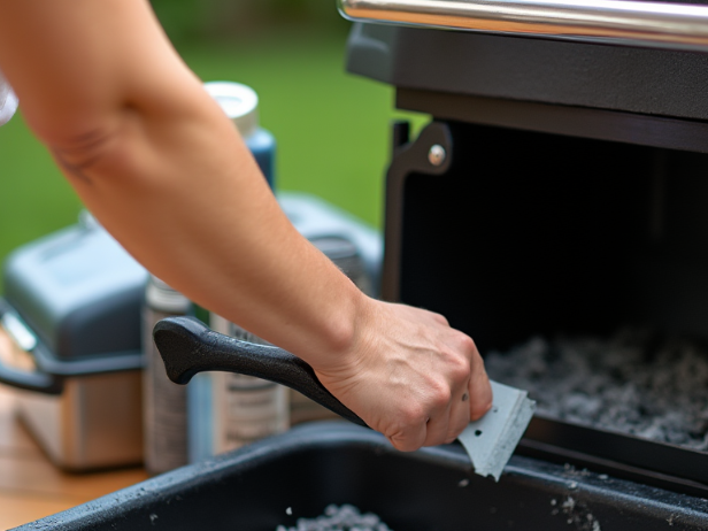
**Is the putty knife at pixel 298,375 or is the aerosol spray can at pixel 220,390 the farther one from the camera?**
The aerosol spray can

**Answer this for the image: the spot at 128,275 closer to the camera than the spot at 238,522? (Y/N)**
N

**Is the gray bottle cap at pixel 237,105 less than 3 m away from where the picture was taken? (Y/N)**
Y

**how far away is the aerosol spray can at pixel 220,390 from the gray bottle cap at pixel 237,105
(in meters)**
0.22 m

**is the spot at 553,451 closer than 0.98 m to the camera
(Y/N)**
N

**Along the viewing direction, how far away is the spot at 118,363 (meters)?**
1.68 m

